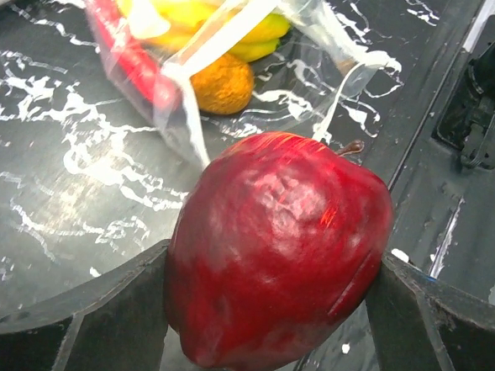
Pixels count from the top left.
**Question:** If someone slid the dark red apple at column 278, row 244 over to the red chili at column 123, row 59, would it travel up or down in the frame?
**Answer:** up

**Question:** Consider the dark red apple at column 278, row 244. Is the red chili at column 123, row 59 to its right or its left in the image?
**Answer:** left

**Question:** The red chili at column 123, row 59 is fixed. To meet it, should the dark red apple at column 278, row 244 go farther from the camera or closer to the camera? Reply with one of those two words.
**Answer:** farther

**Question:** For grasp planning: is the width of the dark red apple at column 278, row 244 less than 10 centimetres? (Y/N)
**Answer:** Y

